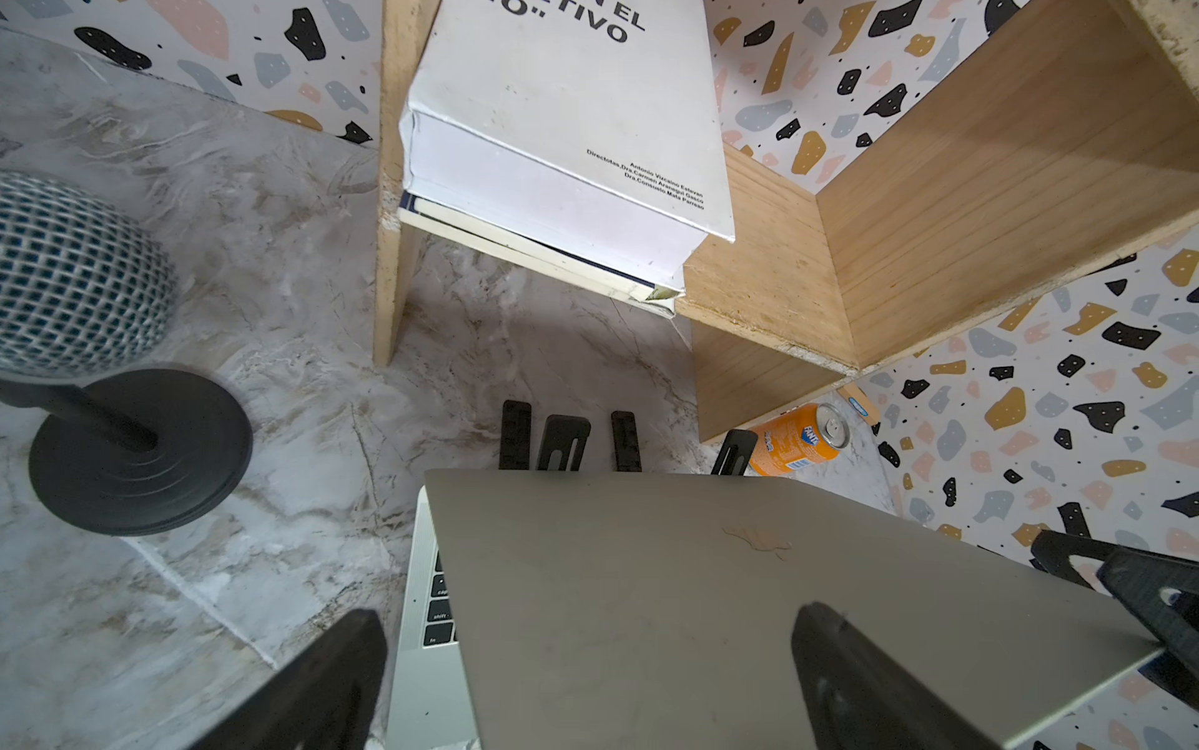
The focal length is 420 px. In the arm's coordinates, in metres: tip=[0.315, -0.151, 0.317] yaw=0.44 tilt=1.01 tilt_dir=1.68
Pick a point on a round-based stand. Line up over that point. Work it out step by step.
Round-based stand: pixel (114, 490)
Spot straight below the gripper: (440, 621)
Offset right in the picture ≈ -0.207 m
Offset up in the picture ≈ 0.073 m
Picture right, in the arm's axes = (cos(yaw), sin(yaw)) = (cos(0.44), sin(0.44)) = (0.905, 0.426)
Picture up, in the arm's axes = (-sin(yaw), cos(yaw)) = (-0.426, 0.905)
Move = offset right × picture right + offset up × picture up = -0.207 × (0.905, 0.426) + 0.073 × (-0.426, 0.905) = (-0.218, -0.022) m
Goal = tip + move = (0.315, -0.151) + (-0.218, -0.022) = (0.097, -0.173) m
Distance to move = √((-0.218)² + (-0.022)²) = 0.219 m
Lined up before the move (within 0.02 m)? 0.219 ≥ 0.02, so no
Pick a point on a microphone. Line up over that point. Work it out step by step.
Microphone: pixel (143, 441)
Spot straight below the gripper: (440, 621)
Offset right in the picture ≈ -0.198 m
Offset up in the picture ≈ 0.102 m
Picture right, in the arm's axes = (cos(yaw), sin(yaw)) = (cos(0.44), sin(0.44)) = (0.905, 0.426)
Picture up, in the arm's axes = (-sin(yaw), cos(yaw)) = (-0.426, 0.905)
Move = offset right × picture right + offset up × picture up = -0.198 × (0.905, 0.426) + 0.102 × (-0.426, 0.905) = (-0.223, 0.008) m
Goal = tip + move = (0.315, -0.151) + (-0.223, 0.008) = (0.092, -0.143) m
Distance to move = √((-0.223)² + 0.008²) = 0.223 m
Lined up before the move (within 0.02 m)? 0.223 ≥ 0.02, so no
